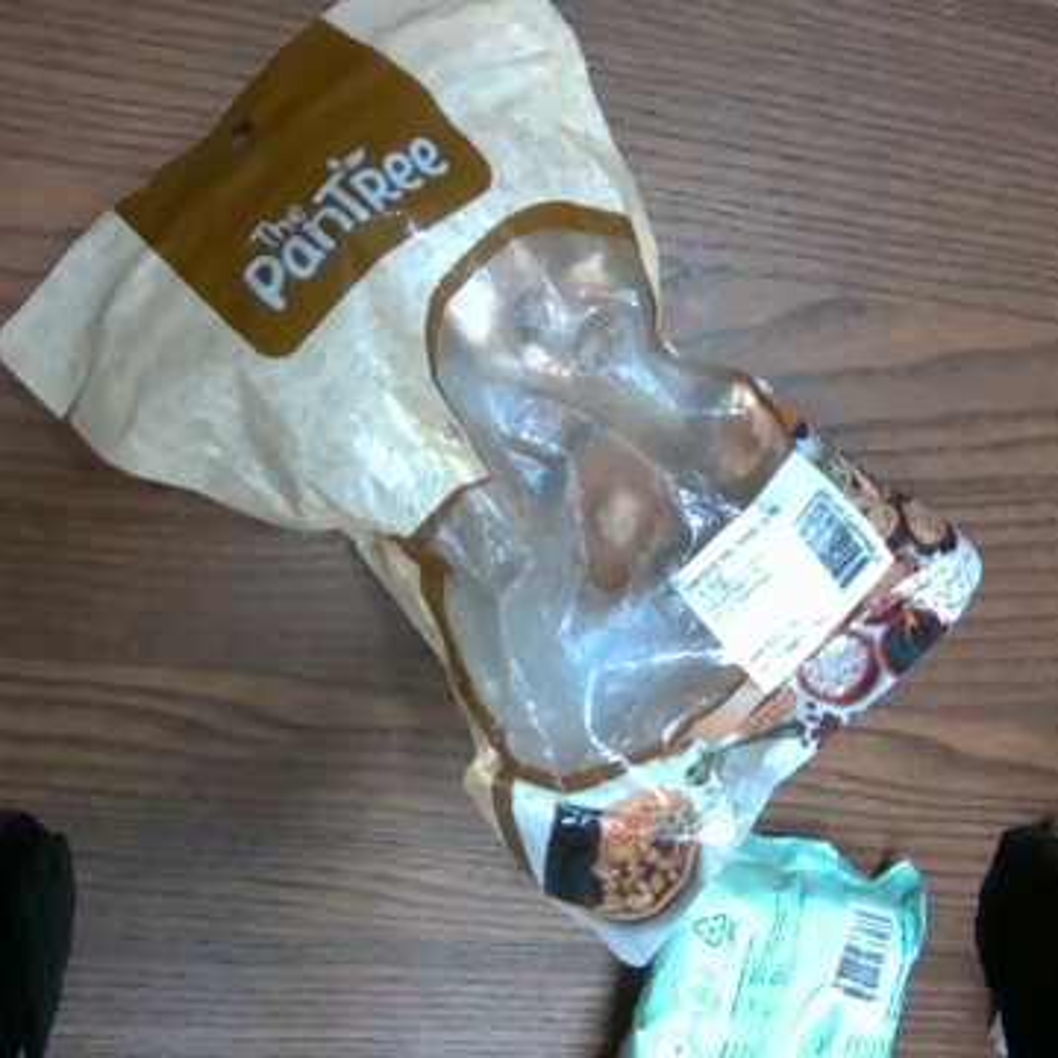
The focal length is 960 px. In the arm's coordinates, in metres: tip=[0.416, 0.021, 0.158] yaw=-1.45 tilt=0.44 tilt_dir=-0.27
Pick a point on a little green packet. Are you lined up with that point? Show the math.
Little green packet: at (792, 950)
Where the gripper would land: (405, 625)
Offset right in the picture ≈ 0.103 m
Offset up in the picture ≈ -0.087 m
Picture right, in the arm's axes = (cos(yaw), sin(yaw)) = (cos(-1.45), sin(-1.45)) = (0.121, -0.993)
Picture up, in the arm's axes = (-sin(yaw), cos(yaw)) = (0.993, 0.121)
Move = offset right · picture right + offset up · picture up = 0.103 · (0.121, -0.993) + (-0.087) · (0.993, 0.121) = (-0.074, -0.113) m
Goal = tip + move = (0.416, 0.021) + (-0.074, -0.113) = (0.342, -0.092) m
Distance to move = √((-0.074)² + (-0.113)²) = 0.135 m
Lined up (within 0.02 m)? 0.135 ≥ 0.02, so no
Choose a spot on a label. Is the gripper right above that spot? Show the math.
Label: at (780, 577)
Where the gripper would land: (405, 625)
Offset right in the picture ≈ 0.089 m
Offset up in the picture ≈ 0.016 m
Picture right, in the arm's axes = (cos(yaw), sin(yaw)) = (cos(-1.45), sin(-1.45)) = (0.121, -0.993)
Picture up, in the arm's axes = (-sin(yaw), cos(yaw)) = (0.993, 0.121)
Move = offset right · picture right + offset up · picture up = 0.089 · (0.121, -0.993) + 0.016 · (0.993, 0.121) = (0.027, -0.086) m
Goal = tip + move = (0.416, 0.021) + (0.027, -0.086) = (0.443, -0.065) m
Distance to move = √(0.027² + (-0.086)²) = 0.090 m
Lined up (within 0.02 m)? 0.090 ≥ 0.02, so no
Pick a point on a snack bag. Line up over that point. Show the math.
Snack bag: at (342, 336)
Where the gripper would land: (405, 625)
Offset right in the picture ≈ -0.017 m
Offset up in the picture ≈ 0.069 m
Picture right, in the arm's axes = (cos(yaw), sin(yaw)) = (cos(-1.45), sin(-1.45)) = (0.121, -0.993)
Picture up, in the arm's axes = (-sin(yaw), cos(yaw)) = (0.993, 0.121)
Move = offset right · picture right + offset up · picture up = -0.017 · (0.121, -0.993) + 0.069 · (0.993, 0.121) = (0.066, 0.025) m
Goal = tip + move = (0.416, 0.021) + (0.066, 0.025) = (0.482, 0.046) m
Distance to move = √(0.066² + 0.025²) = 0.071 m
Already lined up (within 0.02 m)? 0.071 ≥ 0.02, so no
